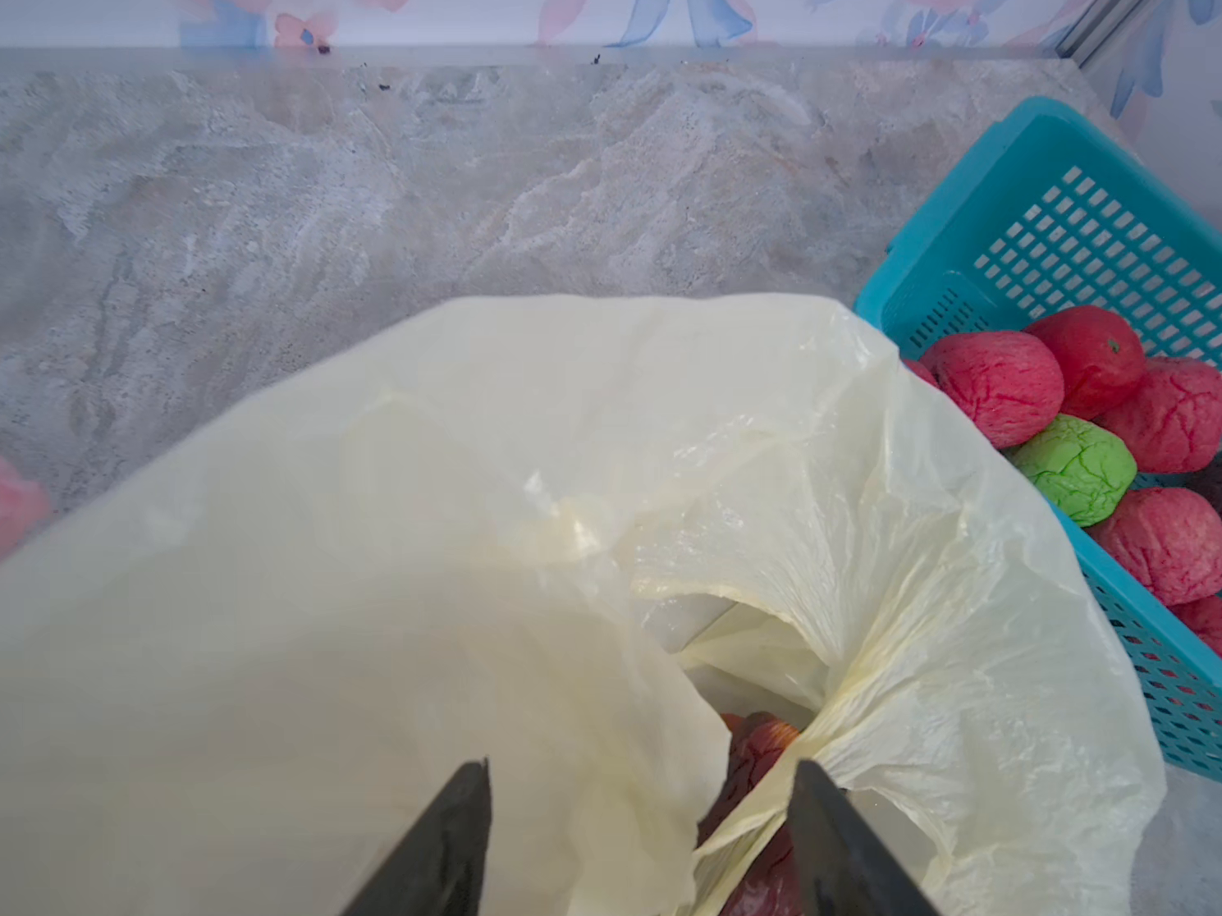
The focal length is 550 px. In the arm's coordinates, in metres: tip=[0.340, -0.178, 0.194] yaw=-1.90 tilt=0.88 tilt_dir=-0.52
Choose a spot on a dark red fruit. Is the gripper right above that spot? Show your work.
Dark red fruit: at (752, 752)
Where the gripper would land: (558, 738)
Error right in the picture ≈ 0.080 m
Error up in the picture ≈ -0.005 m
Picture right, in the arm's axes = (cos(yaw), sin(yaw)) = (cos(-1.90), sin(-1.90)) = (-0.323, -0.946)
Picture up, in the arm's axes = (-sin(yaw), cos(yaw)) = (0.946, -0.323)
Move = error right × picture right + error up × picture up = 0.080 × (-0.323, -0.946) + (-0.005) × (0.946, -0.323) = (-0.031, -0.074) m
Target = tip + move = (0.340, -0.178) + (-0.031, -0.074) = (0.309, -0.252) m
Distance to move = √((-0.031)² + (-0.074)²) = 0.080 m
Lined up (within 0.02 m)? 0.080 ≥ 0.02, so no
